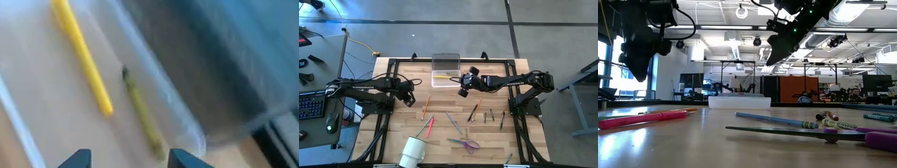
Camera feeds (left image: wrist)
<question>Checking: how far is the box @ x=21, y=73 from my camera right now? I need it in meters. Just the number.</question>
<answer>0.265</answer>
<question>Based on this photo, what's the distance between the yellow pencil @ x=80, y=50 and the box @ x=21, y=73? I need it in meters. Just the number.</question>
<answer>0.058</answer>
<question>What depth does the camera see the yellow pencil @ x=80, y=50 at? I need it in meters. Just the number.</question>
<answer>0.297</answer>
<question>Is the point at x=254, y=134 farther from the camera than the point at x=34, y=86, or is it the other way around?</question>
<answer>point at x=254, y=134</answer>
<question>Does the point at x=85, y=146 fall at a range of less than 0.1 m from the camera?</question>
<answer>No.</answer>
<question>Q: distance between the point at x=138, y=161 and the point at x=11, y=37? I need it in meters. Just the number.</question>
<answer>0.154</answer>
